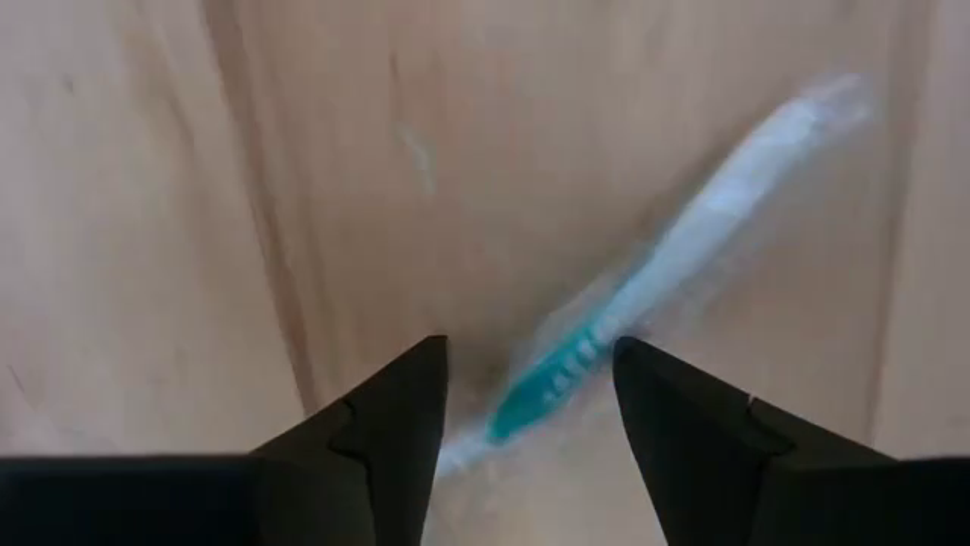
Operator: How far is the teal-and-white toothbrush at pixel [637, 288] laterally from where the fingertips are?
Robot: Right 0.024 meters.
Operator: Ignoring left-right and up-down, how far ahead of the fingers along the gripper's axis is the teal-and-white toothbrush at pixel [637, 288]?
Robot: 0.008 meters.
